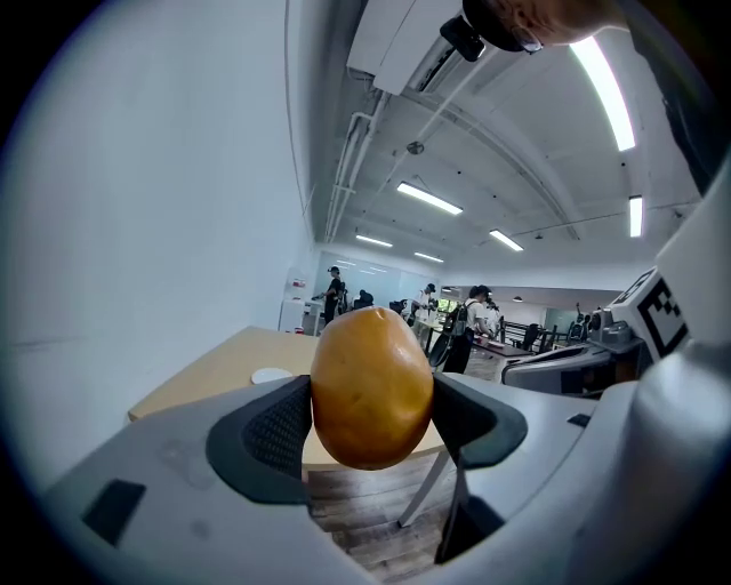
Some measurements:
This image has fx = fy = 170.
Out of point column 501, row 169 and point column 336, row 256, which one is the farther away?

point column 336, row 256

Out of point column 300, row 152 and point column 430, row 199, which one is the farther away?

point column 430, row 199

Out of point column 399, row 139 and point column 284, row 203, which one is the farther away?

point column 399, row 139

Compute the depth of point column 420, row 170 in camera coordinates. Use m. Digits only.

2.72

